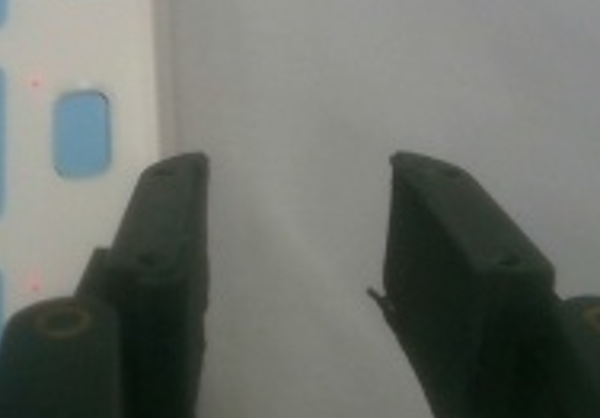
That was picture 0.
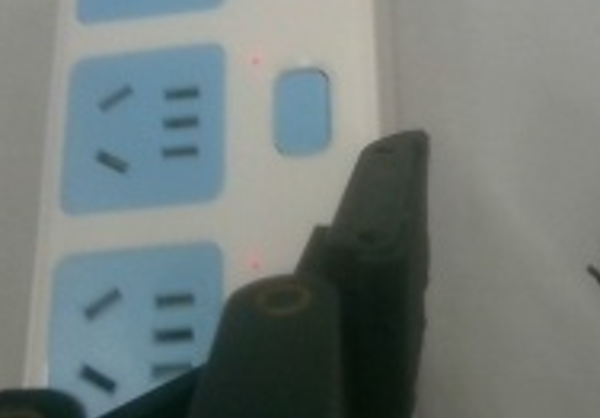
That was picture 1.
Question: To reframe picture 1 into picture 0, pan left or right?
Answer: Right.

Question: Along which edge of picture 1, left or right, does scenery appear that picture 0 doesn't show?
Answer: Left.

